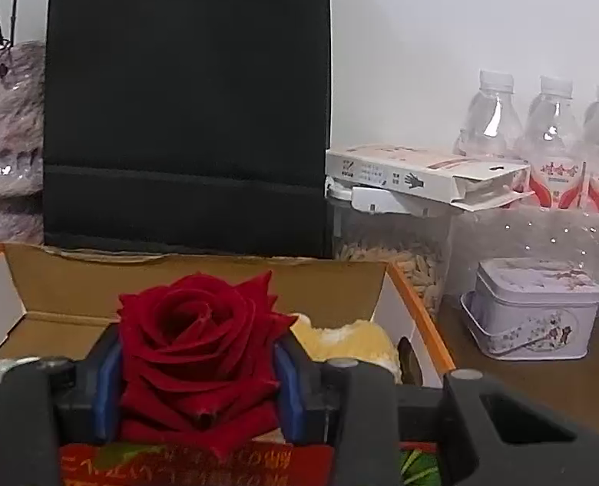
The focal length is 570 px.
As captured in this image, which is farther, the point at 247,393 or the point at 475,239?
the point at 475,239

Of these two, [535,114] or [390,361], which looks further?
[535,114]

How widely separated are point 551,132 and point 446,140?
0.11 metres

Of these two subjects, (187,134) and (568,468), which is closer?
(568,468)

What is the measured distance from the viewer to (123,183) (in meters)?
0.47

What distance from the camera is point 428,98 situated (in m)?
0.53

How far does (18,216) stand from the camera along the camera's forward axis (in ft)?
1.64

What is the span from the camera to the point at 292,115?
43.1 cm

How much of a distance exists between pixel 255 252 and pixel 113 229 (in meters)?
0.13

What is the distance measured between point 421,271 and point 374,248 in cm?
4.5

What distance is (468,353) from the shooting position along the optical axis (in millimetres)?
455

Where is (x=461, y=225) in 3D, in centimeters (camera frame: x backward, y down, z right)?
(-49.1, -1.4, 14.3)

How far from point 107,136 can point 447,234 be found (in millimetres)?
297

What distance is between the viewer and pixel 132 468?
23.5 centimetres

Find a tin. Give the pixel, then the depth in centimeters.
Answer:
(535,309), 43.3 centimeters

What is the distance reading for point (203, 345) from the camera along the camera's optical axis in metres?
0.11

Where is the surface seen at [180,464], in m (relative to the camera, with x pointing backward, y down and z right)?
(-0.234, 0.098, -0.049)

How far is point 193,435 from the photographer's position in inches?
4.29
